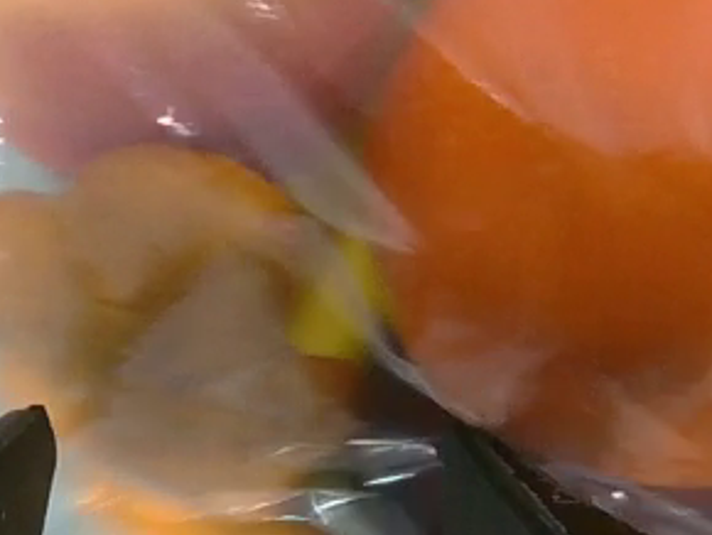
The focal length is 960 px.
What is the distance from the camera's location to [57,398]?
0.154 meters

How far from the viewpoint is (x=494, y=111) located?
147 mm

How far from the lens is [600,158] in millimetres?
145

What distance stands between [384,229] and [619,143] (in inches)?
1.48

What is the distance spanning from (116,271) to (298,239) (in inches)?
1.16

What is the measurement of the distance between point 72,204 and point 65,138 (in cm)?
4.1

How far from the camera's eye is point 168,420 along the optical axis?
6.05 inches

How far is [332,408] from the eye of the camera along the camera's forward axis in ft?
0.507

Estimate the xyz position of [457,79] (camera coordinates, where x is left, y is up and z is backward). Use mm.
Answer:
(-15, 28, -149)

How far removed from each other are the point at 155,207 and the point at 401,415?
52 mm

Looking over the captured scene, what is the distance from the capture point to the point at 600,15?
5.62 inches

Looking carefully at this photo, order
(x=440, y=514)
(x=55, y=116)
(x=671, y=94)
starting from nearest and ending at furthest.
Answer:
1. (x=671, y=94)
2. (x=440, y=514)
3. (x=55, y=116)

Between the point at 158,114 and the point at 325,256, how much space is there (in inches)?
2.02

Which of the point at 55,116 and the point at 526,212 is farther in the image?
the point at 55,116

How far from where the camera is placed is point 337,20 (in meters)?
0.174

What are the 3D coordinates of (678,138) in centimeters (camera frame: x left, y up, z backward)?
(-4.6, 1.8, -14.3)

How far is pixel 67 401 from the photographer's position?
0.154 meters

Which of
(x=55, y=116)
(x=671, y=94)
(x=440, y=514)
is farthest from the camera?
(x=55, y=116)

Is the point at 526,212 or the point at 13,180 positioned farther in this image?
the point at 13,180

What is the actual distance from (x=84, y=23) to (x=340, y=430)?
0.090 m

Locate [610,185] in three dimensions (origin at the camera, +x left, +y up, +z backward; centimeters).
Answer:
(-3.7, 1.2, -14.5)

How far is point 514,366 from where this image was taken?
0.496ft
